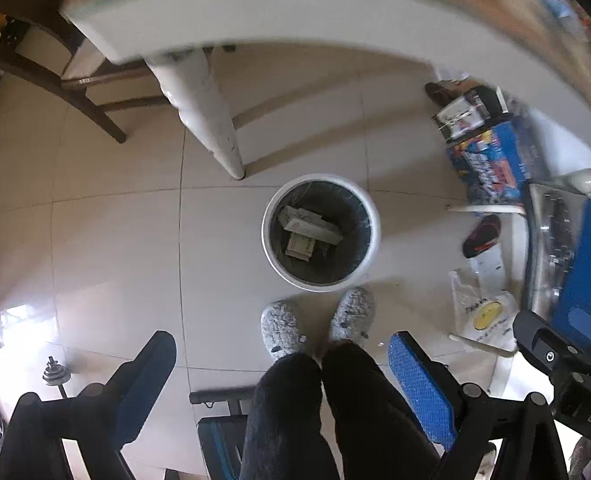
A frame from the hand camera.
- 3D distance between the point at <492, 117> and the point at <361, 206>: 54 centimeters.
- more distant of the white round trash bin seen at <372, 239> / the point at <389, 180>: The point at <389, 180>.
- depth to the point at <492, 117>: 59 centimeters.
